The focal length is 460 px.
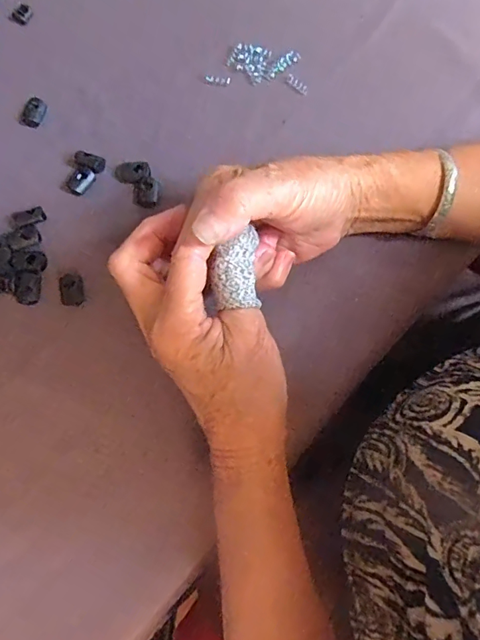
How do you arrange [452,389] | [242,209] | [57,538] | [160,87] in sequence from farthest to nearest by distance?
[160,87] → [452,389] → [57,538] → [242,209]

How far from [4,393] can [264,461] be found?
174 millimetres

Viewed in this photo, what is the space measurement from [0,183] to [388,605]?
386 millimetres

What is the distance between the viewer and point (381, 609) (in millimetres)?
283

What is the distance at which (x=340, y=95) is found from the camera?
1.180ft

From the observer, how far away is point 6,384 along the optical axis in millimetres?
293

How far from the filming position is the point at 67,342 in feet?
0.987

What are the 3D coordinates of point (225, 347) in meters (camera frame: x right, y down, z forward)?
(-0.007, 0.014, 0.227)

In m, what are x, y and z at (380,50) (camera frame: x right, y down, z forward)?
(0.113, -0.217, 0.369)

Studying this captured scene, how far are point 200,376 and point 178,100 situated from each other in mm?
239

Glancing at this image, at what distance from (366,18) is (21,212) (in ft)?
1.036

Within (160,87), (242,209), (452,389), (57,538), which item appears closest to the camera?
(242,209)

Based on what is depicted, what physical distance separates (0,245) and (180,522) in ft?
0.719

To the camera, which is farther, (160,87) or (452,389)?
(160,87)

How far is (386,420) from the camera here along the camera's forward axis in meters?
0.335

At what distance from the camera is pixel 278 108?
357 mm

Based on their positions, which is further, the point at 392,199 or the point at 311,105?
the point at 311,105

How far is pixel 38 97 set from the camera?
1.157ft

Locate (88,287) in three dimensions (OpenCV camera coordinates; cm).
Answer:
(-10.2, -2.2, 31.1)

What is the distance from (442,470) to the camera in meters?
0.270

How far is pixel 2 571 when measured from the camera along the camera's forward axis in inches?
10.62

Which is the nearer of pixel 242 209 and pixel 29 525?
pixel 242 209

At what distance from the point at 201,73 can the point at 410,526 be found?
13.92 inches
